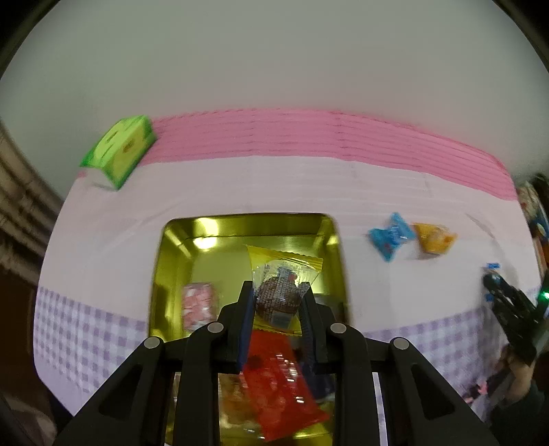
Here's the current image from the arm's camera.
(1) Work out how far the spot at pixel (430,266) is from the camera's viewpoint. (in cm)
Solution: Estimated at 22.8 cm.
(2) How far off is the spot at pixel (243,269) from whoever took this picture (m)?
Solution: Approximately 0.227 m.
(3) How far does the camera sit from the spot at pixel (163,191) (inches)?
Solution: Looks like 10.9 in.
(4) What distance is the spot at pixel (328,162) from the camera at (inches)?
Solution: About 11.8 in from the camera.
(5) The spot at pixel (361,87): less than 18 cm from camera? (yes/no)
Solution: No
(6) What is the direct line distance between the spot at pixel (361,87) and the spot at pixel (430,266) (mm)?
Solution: Straight line: 329 mm.
